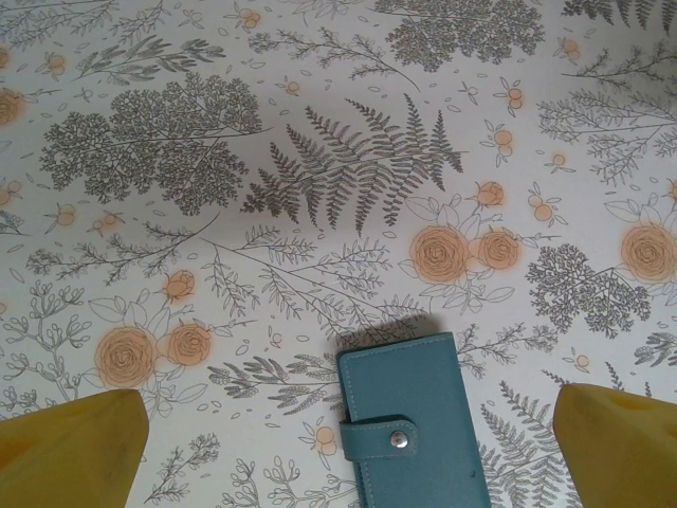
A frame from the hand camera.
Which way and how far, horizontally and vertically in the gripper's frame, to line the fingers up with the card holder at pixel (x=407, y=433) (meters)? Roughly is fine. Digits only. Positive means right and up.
[+0.04, -0.12]

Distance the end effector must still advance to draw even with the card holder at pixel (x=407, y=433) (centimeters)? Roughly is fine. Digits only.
10

